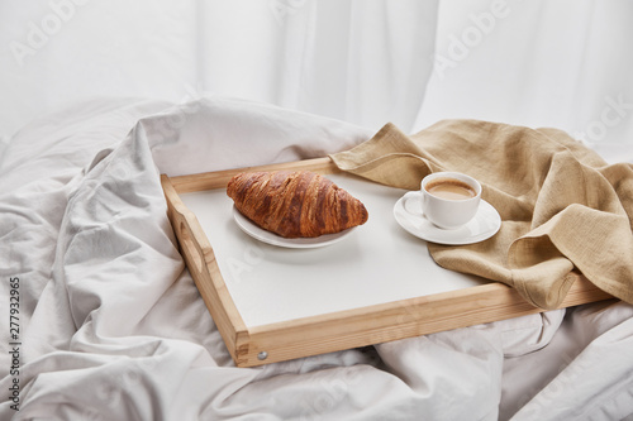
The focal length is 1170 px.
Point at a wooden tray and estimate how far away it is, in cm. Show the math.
Location: (332, 321)
Edges: (188, 264), (605, 298)
Apparent size = sqrt((605 - 188)^2 + (298 - 264)^2) = 418 px
Real size ≈ 42.8 cm
Distance = focal length * real size / apparent size = 1170 * 42.8 / 418 = 119.8 cm
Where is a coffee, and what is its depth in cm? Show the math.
Location: (450, 189)
Edges: (427, 186), (476, 194)
Apparent size = sqrt((476 - 427)^2 + (194 - 186)^2) = 50 px
Real size ≈ 5.8 cm
Distance = focal length * real size / apparent size = 1170 * 5.8 / 50 = 135.7 cm
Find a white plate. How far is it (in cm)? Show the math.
Location: (286, 240)
Edges: (238, 225), (348, 234)
Apparent size = sqrt((348 - 238)^2 + (234 - 225)^2) = 110 px
Real size ≈ 12.2 cm
Distance = focal length * real size / apparent size = 1170 * 12.2 / 110 = 129.8 cm
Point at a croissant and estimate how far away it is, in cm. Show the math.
Location: (295, 202)
Edges: (227, 190), (367, 216)
Apparent size = sqrt((367 - 227)^2 + (216 - 190)^2) = 142 px
Real size ≈ 15.8 cm
Distance = focal length * real size / apparent size = 1170 * 15.8 / 142 = 130.2 cm
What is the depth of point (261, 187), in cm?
130.5
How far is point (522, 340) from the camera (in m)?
1.243
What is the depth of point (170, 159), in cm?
141.4
